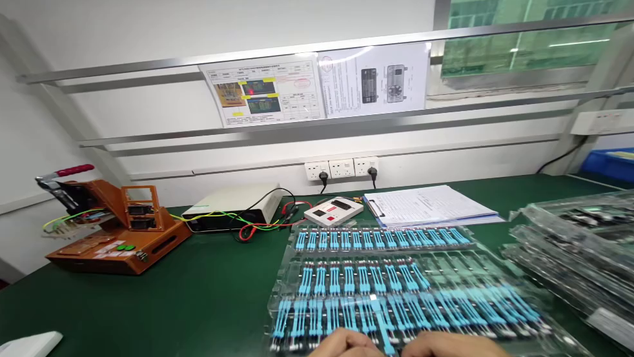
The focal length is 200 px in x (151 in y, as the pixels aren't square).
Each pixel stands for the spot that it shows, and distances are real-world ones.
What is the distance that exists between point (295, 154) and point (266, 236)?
0.393 m

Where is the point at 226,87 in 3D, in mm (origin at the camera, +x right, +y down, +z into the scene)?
(-243, -323, 565)

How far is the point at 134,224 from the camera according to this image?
534 mm

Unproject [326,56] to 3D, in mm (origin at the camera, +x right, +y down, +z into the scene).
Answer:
(25, -408, 516)

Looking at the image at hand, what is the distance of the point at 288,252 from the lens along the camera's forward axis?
0.434 m

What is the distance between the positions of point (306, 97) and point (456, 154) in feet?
2.115

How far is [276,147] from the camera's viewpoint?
2.470 feet

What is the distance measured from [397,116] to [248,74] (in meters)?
0.464

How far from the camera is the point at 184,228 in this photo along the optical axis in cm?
56.4

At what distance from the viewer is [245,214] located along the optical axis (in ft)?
1.734

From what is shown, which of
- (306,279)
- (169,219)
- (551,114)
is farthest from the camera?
(551,114)

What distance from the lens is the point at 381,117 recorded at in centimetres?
65.9

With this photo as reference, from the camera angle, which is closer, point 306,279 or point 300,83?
point 306,279

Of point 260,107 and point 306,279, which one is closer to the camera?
point 306,279

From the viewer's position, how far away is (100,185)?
0.502 meters

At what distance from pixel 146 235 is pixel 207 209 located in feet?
0.505

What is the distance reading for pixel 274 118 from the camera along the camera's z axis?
0.599 meters

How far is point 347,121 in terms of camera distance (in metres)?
0.672

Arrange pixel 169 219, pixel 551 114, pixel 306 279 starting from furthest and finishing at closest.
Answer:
pixel 551 114 > pixel 169 219 > pixel 306 279

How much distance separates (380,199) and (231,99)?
1.949 feet

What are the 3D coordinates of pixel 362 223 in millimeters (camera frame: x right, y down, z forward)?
(118, 152, 513)

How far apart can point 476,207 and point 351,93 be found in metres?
0.542
